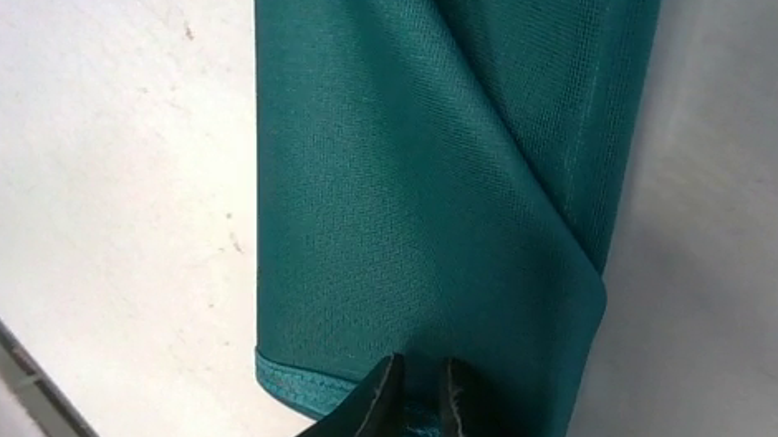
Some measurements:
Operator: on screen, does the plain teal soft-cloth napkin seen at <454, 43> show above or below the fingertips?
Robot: above
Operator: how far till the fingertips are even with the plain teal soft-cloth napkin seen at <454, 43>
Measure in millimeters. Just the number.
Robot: 35
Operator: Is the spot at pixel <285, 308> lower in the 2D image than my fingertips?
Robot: no
